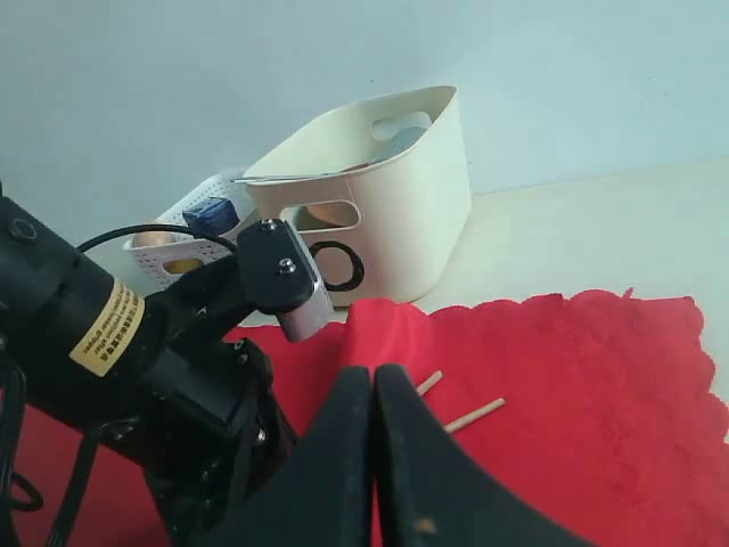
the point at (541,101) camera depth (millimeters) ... 621
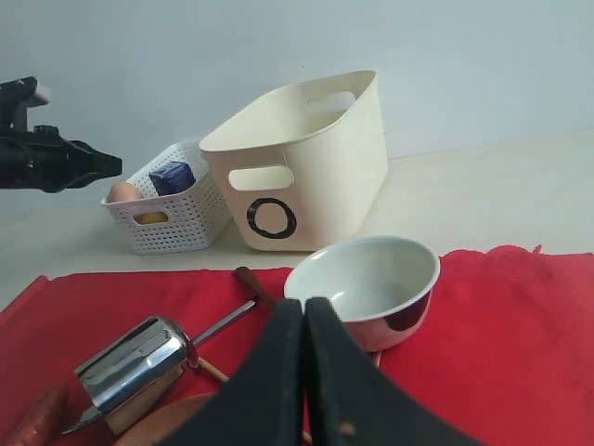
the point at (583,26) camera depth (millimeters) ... 584
